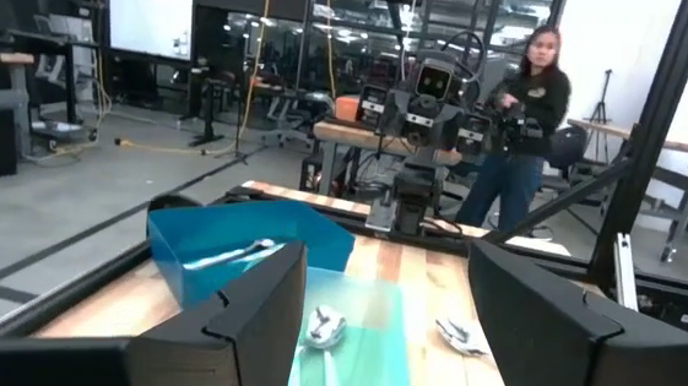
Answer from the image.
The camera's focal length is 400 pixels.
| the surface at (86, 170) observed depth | 3.2 metres |
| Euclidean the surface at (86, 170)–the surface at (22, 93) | 0.8 metres |
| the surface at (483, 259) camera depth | 0.1 metres |
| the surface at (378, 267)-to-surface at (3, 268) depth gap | 1.2 metres |
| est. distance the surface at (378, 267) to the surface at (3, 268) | 2.0 metres |
